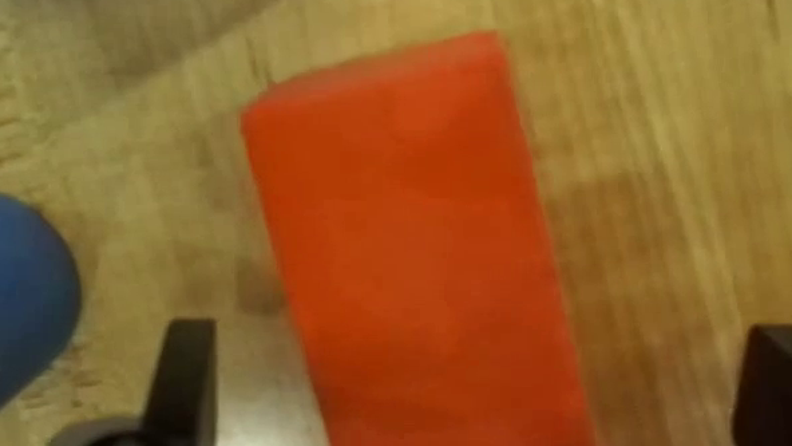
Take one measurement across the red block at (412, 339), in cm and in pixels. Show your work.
Real size ≈ 3.6 cm
Edges: (306, 365), (564, 304)
Size in the image = √((564 − 306)² + (365 − 304)²) = 265 px
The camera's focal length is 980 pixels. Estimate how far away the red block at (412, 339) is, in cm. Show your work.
Depth = focal length × real size / size in the image = 980 × 3.6 / 265 = 13.3 cm
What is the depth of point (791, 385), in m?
0.145
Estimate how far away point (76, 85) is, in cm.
17.7
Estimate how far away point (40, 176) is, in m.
0.182
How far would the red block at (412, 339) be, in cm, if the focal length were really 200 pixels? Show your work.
Depth = focal length × real size / size in the image = 200 × 3.6 / 265 = 2.7 cm
